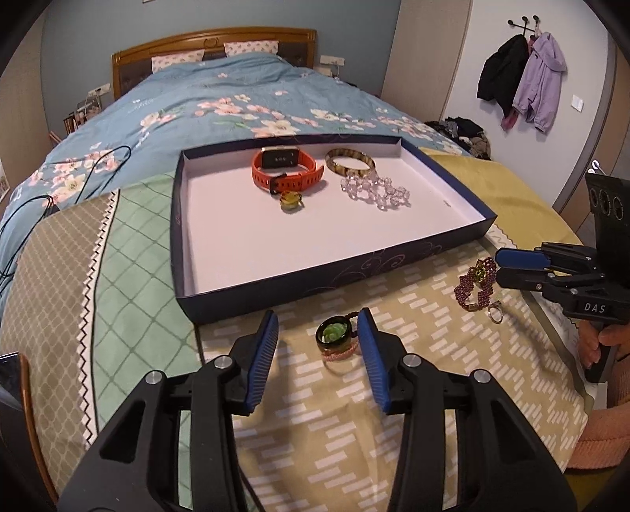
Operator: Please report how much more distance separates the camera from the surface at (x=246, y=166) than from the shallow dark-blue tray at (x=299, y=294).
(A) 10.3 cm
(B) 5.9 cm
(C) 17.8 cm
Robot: A
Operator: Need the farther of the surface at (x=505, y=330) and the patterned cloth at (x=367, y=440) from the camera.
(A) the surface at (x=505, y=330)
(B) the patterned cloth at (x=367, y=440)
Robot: A
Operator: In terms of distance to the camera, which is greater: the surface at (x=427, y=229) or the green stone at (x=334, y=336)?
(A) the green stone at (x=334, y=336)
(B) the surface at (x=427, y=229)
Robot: B
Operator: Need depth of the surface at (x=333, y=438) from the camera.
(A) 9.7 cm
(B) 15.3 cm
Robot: A
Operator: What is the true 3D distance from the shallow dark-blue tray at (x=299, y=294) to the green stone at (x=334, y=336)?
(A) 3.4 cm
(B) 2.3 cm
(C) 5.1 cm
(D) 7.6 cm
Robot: A
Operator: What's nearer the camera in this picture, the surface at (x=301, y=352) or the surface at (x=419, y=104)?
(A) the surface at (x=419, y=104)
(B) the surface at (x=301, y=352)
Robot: B
